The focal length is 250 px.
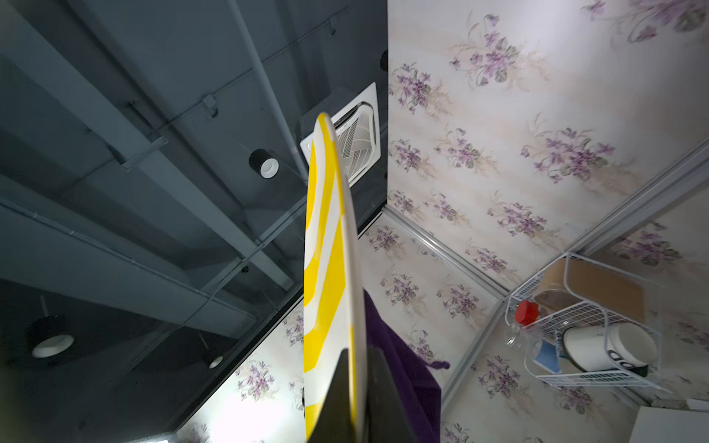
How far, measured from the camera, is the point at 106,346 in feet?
7.86

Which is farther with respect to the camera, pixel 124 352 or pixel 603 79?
pixel 124 352

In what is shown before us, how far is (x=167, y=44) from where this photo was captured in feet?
5.82

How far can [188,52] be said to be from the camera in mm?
1880

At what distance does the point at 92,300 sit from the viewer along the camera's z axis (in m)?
1.76

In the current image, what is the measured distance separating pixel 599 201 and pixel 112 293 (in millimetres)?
2710

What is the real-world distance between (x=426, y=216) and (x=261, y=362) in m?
0.76

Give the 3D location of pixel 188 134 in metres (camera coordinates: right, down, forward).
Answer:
(-1.451, -0.687, 2.141)

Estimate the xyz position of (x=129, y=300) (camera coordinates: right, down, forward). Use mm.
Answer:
(-1803, 590, 1961)

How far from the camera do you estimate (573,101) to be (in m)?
0.41

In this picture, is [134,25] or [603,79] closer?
[603,79]

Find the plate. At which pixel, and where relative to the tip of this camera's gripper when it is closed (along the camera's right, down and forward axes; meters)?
[325,268], offset (-0.019, -0.024, 0.052)

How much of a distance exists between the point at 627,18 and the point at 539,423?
2.961ft

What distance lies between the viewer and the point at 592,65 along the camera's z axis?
368 millimetres

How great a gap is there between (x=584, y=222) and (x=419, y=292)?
534 millimetres

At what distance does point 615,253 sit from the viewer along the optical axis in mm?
521

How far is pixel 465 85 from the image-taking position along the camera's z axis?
52.2 cm
